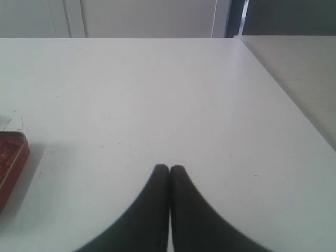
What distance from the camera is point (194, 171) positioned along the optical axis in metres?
0.328

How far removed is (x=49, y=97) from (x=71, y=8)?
0.479 m

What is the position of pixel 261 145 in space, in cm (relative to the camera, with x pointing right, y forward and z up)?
(13.4, 36.9, -4.5)

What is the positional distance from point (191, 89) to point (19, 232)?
34.0cm

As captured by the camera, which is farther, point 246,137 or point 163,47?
point 163,47

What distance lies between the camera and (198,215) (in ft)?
0.237

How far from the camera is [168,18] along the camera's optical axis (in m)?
0.852

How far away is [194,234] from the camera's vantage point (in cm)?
6.3

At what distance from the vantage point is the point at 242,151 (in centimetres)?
35.7

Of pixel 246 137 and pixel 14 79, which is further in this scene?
pixel 14 79

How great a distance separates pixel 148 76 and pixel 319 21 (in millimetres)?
686

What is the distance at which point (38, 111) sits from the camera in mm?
420

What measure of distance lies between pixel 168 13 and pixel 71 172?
2.188 ft

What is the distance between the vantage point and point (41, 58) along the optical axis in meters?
0.575

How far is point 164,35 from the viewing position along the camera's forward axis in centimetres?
88.5

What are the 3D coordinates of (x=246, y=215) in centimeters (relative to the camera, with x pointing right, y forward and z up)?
(8.4, 28.0, -10.9)

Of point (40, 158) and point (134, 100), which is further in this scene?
point (134, 100)

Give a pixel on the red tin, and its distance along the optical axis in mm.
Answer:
(11,158), 321 mm
